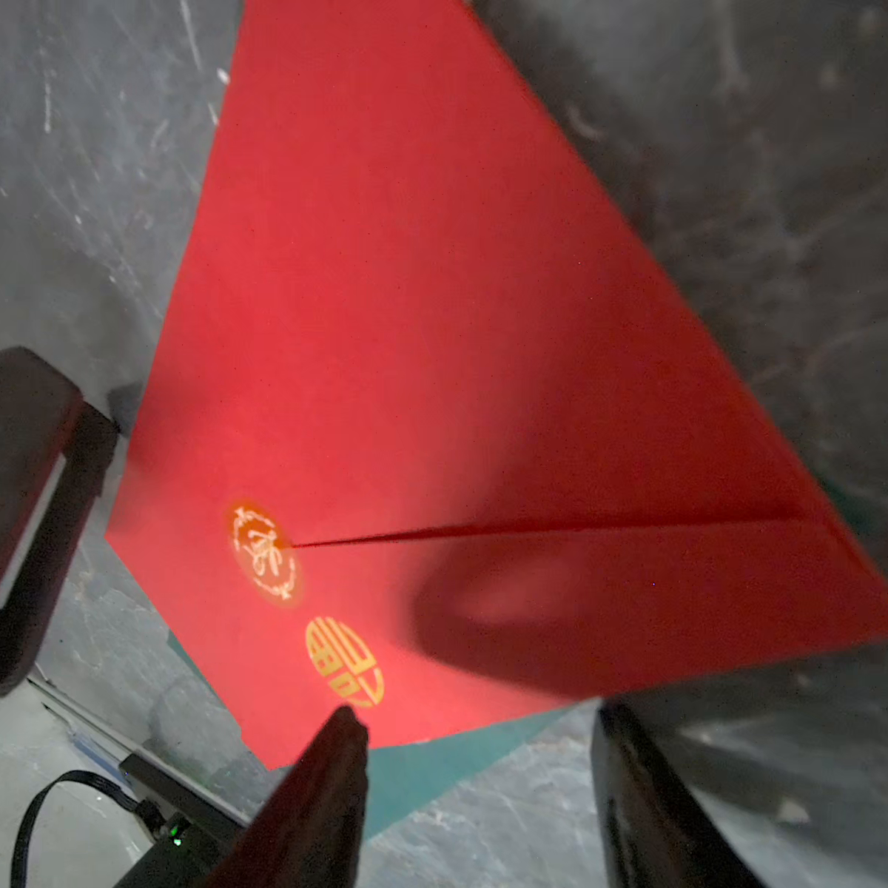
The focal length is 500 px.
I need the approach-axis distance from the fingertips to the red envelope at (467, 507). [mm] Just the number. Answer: 14
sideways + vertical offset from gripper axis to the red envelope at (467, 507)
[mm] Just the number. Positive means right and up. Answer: -5, 38
